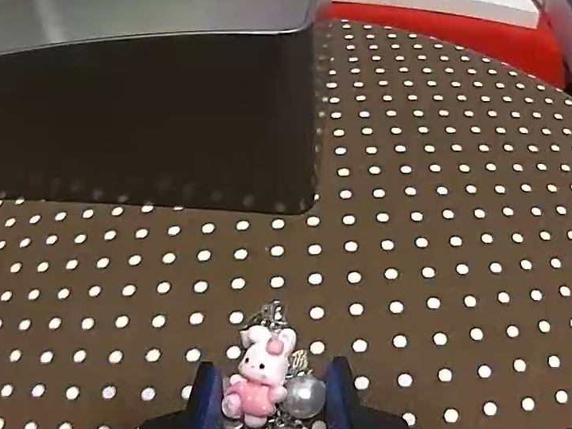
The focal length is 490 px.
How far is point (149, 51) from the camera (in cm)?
12.4
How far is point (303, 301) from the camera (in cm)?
14.9
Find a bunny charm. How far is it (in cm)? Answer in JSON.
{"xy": [253, 394], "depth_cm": 11.7}
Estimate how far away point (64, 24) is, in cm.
20.3
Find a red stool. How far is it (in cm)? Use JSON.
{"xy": [536, 52], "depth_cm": 99.2}
